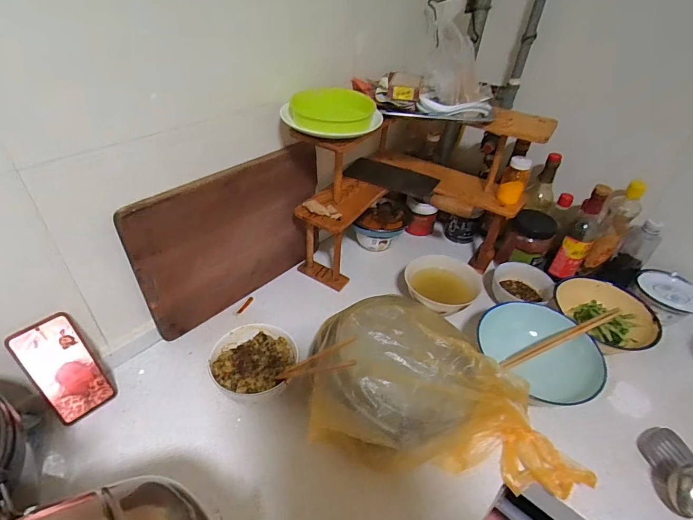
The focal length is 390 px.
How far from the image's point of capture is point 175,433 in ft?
1.95

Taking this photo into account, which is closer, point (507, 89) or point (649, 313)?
point (649, 313)

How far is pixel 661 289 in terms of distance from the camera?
2.456 feet

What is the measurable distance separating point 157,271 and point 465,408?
524mm

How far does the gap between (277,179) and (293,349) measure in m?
0.31

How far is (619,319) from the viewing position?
729mm

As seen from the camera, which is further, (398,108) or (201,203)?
(398,108)

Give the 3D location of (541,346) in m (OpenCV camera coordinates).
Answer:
(0.333, 0.148, 0.663)

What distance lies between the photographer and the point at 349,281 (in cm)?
84.8

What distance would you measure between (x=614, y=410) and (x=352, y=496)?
0.45 metres

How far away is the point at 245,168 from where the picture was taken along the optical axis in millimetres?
659

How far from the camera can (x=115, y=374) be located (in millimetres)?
655

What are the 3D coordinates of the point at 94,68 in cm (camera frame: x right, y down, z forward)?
(-35.1, -26.6, 53.8)

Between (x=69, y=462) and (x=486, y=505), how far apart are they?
1.922 feet

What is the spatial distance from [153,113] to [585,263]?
87.6cm

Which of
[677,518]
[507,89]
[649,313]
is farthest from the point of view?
[507,89]

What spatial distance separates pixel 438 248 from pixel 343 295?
0.31 metres

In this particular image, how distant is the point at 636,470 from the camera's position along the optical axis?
568 millimetres

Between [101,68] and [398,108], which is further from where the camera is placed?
[398,108]

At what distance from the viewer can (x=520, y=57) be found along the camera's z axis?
771 mm

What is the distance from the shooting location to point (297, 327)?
0.77 meters

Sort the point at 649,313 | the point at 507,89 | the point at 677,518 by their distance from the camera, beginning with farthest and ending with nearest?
the point at 507,89
the point at 649,313
the point at 677,518

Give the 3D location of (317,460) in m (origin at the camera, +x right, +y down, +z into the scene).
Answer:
(-0.042, 0.290, 0.562)
